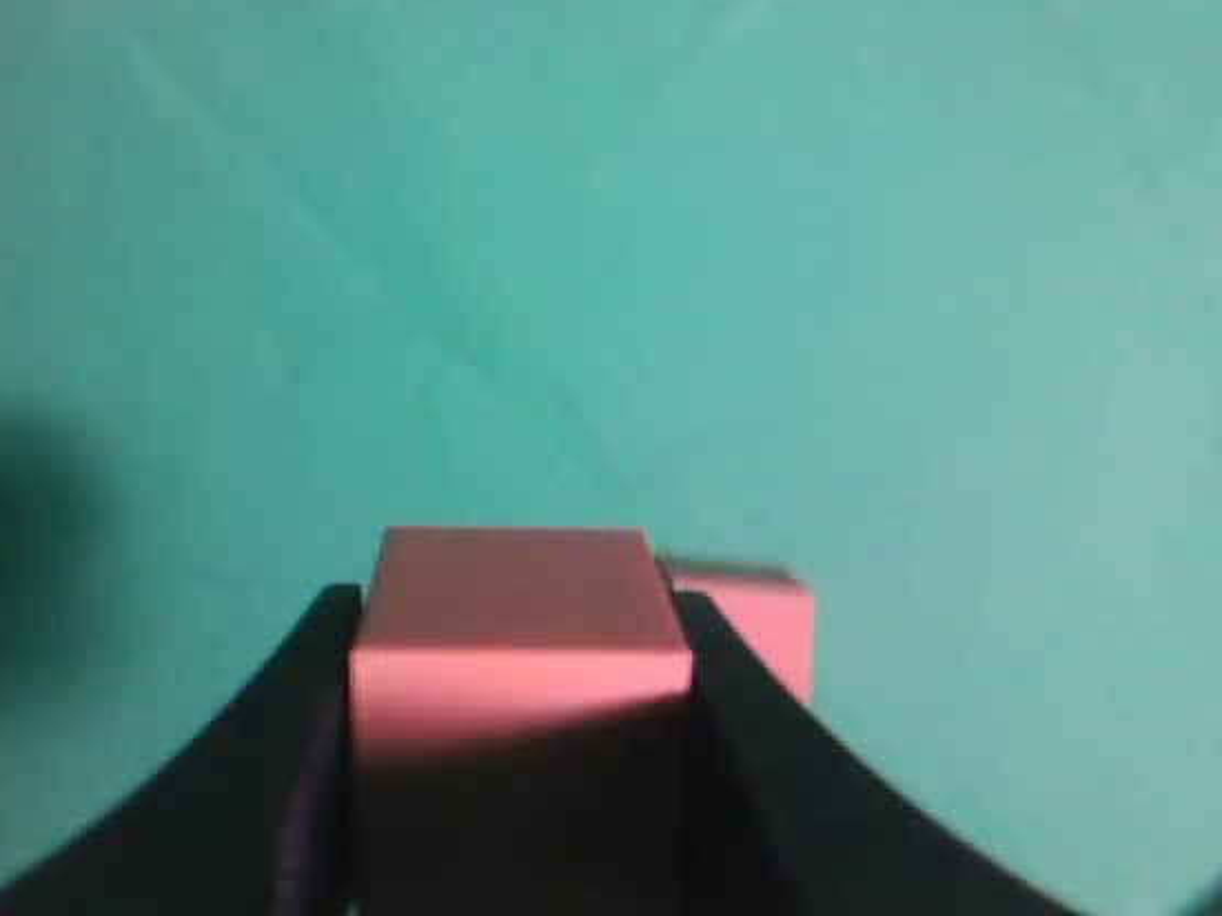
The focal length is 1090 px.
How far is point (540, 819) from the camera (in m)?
0.100
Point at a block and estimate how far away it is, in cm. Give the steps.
Position in the image: (520, 662)
Edges: (353, 721), (686, 721)
Apparent span = 686 - 353 = 333 px
Actual span ≈ 3.0 cm
Distance = focal length × actual span / apparent span = 1090 × 3.0 / 333 = 9.8 cm
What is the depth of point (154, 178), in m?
0.273
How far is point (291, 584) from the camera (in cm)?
26.9
